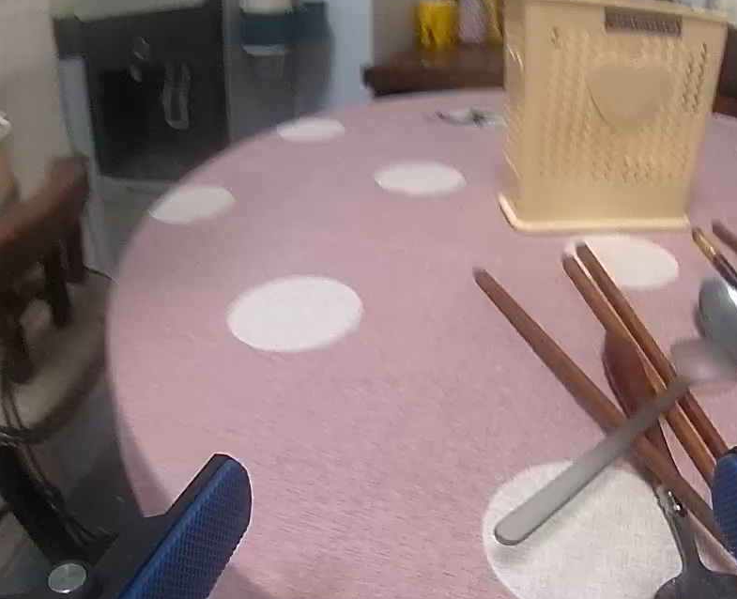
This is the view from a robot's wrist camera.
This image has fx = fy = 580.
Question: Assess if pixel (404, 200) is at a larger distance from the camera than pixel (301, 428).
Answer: Yes

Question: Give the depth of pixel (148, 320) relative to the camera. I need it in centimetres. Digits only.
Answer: 30.5

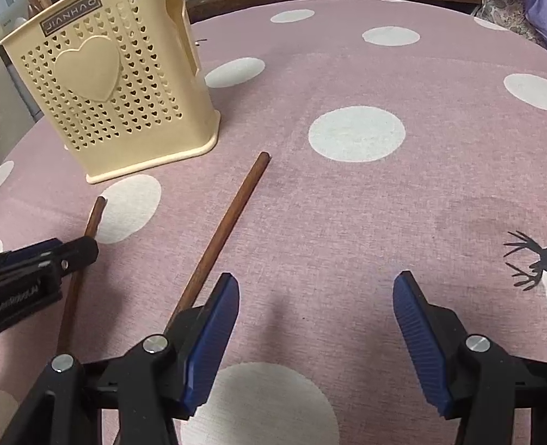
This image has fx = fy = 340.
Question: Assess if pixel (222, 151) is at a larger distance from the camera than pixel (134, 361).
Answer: Yes

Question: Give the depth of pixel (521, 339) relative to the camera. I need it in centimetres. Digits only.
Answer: 11.7

